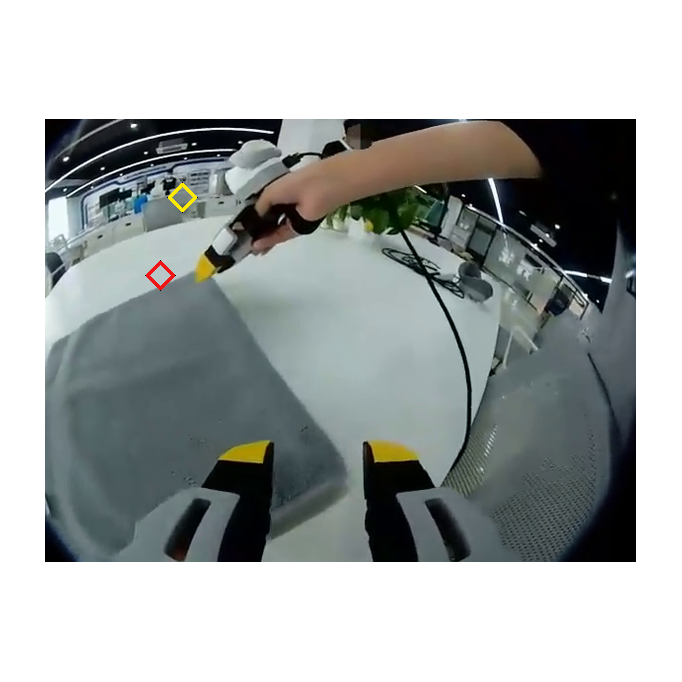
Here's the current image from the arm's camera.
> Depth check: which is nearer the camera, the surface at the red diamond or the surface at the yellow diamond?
surface at the red diamond
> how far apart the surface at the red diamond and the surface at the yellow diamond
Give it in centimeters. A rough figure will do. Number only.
225
